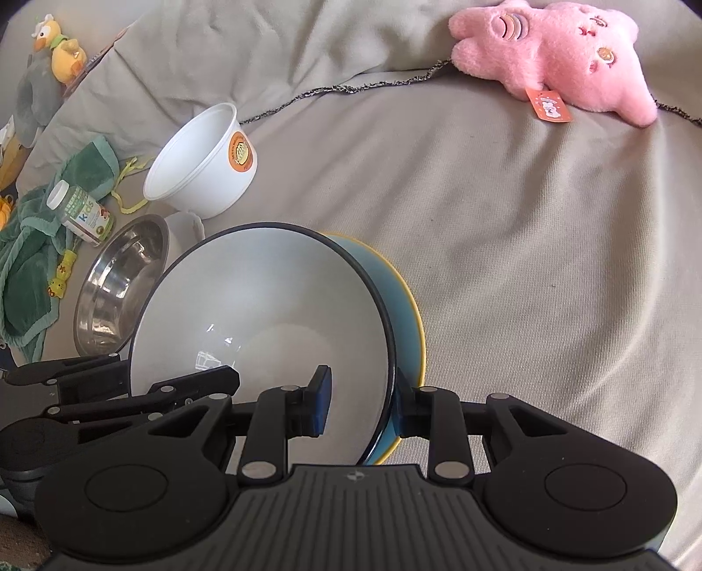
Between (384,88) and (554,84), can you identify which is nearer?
(554,84)

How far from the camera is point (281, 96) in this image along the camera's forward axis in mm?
420

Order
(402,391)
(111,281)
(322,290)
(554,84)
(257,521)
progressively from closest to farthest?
(257,521), (402,391), (322,290), (554,84), (111,281)

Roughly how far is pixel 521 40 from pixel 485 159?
6.05 inches

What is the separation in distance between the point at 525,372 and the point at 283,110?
1.438 ft

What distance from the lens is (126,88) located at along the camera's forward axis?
43.6 centimetres

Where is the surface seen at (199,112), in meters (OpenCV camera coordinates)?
(-0.294, -0.346, 0.497)

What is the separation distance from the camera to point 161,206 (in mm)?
457

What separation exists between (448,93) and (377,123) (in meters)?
0.094

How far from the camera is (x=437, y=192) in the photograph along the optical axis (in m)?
0.261

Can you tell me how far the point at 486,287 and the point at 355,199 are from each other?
14.2 centimetres

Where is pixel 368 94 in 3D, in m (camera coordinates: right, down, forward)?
(0.016, -0.258, 0.363)

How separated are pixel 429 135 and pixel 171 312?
0.275 meters

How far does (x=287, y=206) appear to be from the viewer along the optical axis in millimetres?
318

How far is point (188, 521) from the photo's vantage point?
4.0 cm

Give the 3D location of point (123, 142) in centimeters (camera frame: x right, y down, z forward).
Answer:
(-55.7, -36.7, 57.2)

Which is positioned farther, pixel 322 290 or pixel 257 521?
pixel 322 290

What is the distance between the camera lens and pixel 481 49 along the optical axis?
0.855 feet

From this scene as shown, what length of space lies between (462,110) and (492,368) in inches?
10.36

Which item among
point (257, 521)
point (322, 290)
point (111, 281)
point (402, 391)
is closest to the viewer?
point (257, 521)

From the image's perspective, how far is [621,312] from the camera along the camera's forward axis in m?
0.167

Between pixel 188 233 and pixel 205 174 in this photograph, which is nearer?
pixel 205 174

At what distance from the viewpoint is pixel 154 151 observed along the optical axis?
60.1cm
